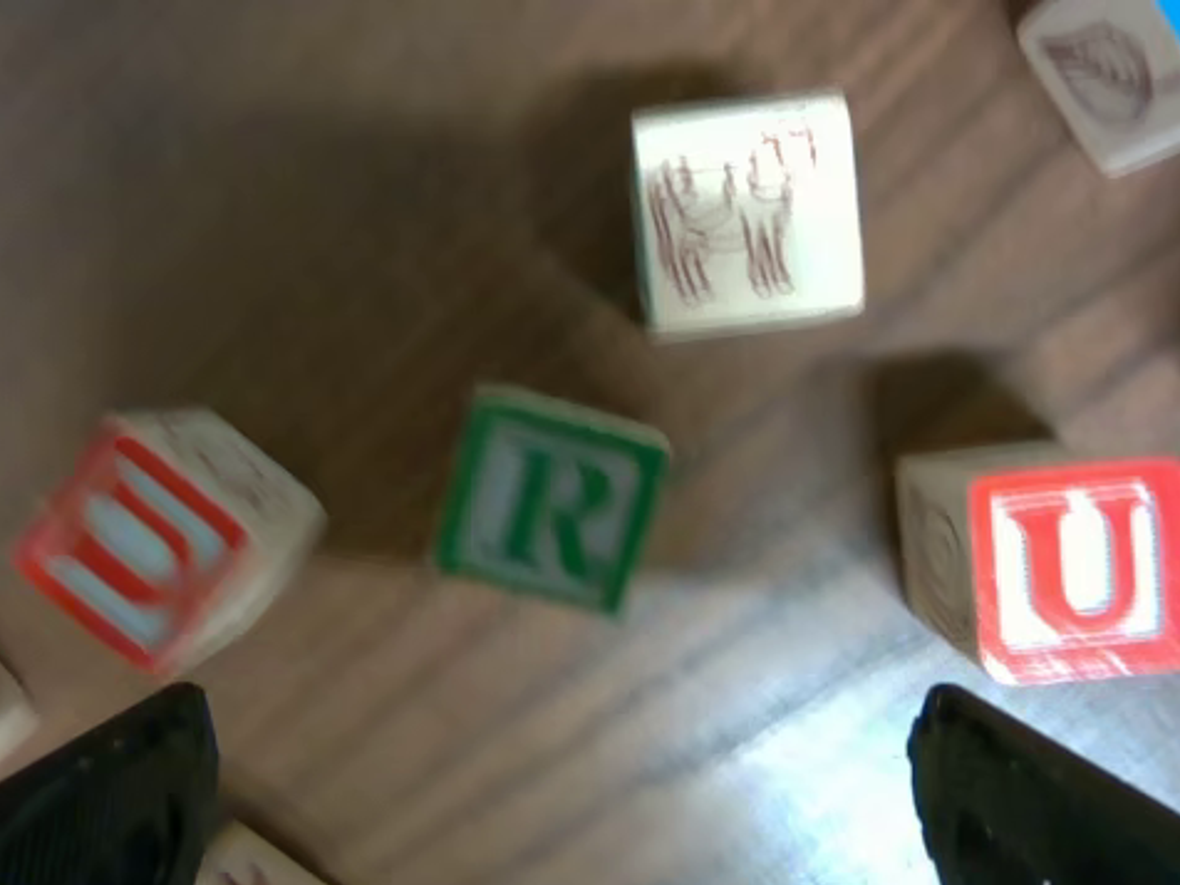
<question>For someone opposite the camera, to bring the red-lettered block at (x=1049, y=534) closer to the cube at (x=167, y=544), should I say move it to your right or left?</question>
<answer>right</answer>
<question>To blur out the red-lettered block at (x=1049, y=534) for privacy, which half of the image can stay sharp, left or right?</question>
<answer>left</answer>
